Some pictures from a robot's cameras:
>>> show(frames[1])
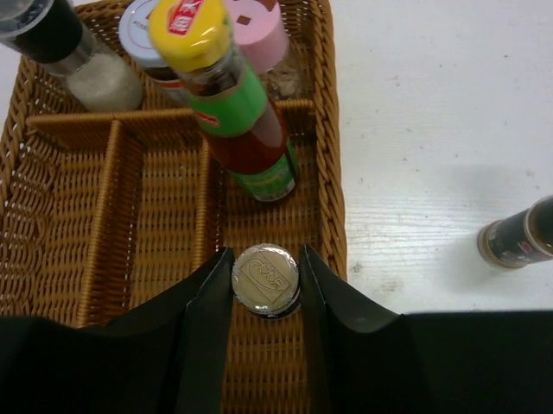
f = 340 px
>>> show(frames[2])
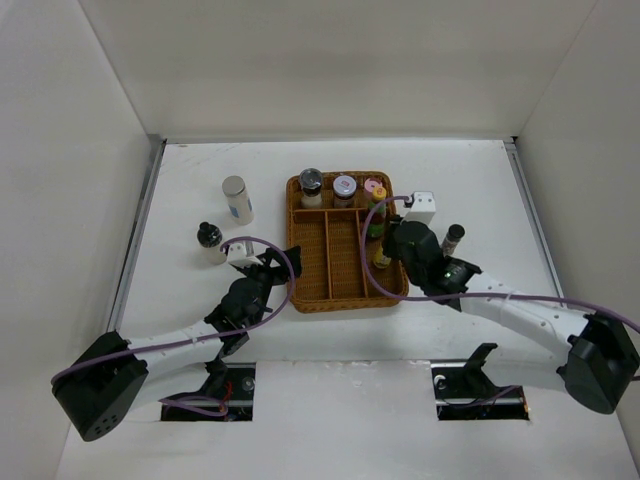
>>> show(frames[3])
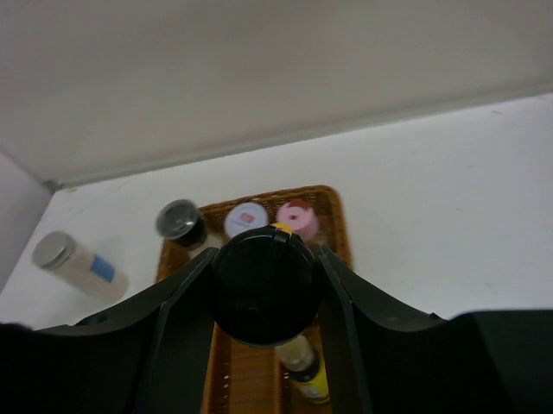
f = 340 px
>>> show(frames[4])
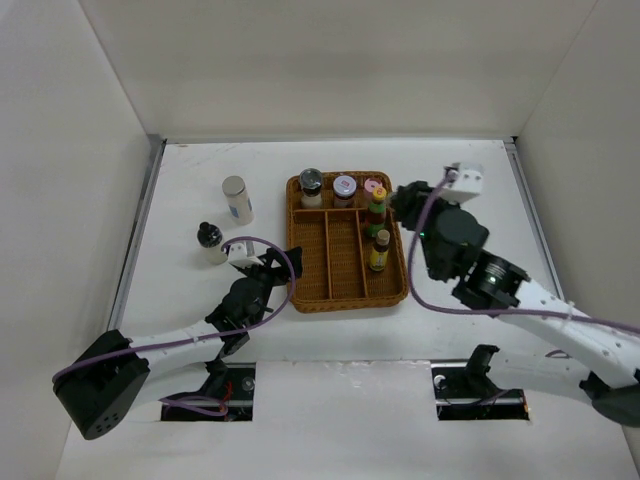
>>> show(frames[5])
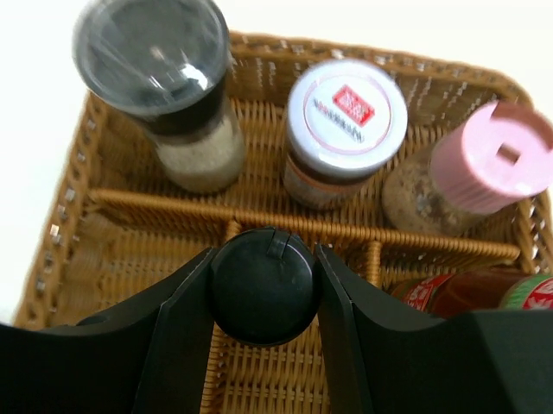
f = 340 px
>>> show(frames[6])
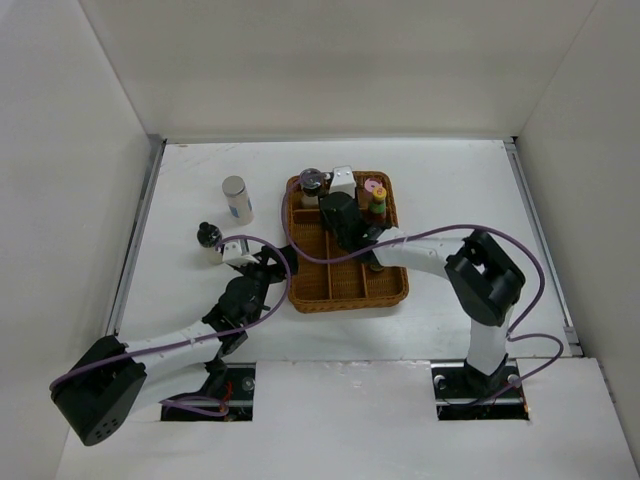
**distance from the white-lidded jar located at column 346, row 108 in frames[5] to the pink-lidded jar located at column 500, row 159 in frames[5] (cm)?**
I get 7.5 cm.

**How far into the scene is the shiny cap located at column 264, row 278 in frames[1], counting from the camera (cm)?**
Roughly 13.6 cm from the viewpoint.

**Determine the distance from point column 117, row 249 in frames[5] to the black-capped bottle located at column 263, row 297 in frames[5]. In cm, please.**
About 16.6 cm apart.

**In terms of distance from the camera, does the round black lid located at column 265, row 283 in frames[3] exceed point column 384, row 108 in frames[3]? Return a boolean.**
false

